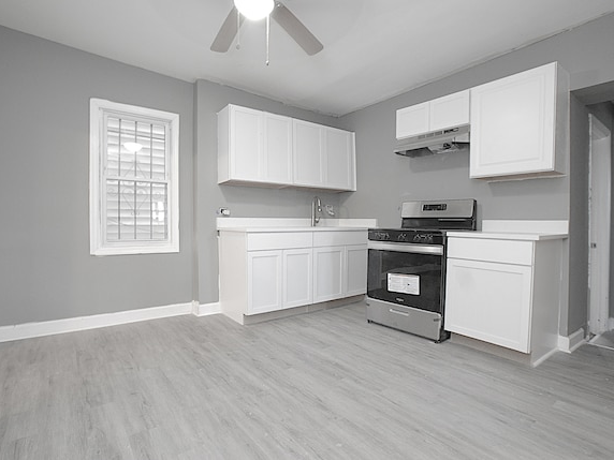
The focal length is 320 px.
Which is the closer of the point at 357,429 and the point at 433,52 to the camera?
the point at 357,429

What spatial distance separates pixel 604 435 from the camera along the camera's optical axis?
1642 millimetres

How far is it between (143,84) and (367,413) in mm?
3653

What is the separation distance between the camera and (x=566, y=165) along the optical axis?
2701 millimetres

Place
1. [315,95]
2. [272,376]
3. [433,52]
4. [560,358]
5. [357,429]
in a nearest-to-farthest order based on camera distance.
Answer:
[357,429] < [272,376] < [560,358] < [433,52] < [315,95]

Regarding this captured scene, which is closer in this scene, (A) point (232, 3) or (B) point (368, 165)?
(A) point (232, 3)

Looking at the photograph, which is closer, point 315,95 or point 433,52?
point 433,52

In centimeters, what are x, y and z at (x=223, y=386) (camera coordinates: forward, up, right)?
(203, -99, -53)

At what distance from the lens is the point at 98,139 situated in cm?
312

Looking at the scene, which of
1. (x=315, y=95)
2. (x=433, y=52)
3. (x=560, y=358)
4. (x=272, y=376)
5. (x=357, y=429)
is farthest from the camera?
(x=315, y=95)

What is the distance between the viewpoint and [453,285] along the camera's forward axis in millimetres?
2781

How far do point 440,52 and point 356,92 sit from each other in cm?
115

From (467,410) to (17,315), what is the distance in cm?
353

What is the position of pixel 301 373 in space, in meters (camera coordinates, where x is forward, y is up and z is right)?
(2.22, -0.99, -0.04)

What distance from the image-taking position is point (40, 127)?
9.28 ft

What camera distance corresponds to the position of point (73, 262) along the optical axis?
2.98 metres

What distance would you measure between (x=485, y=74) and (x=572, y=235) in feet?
5.61

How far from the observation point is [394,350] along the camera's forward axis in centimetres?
267

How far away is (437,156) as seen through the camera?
3.63m

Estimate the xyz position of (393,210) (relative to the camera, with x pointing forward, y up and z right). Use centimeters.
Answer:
(411, 24, 108)

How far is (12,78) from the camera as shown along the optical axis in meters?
2.71

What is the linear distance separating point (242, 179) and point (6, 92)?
2.14 meters

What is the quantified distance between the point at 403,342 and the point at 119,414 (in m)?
2.17
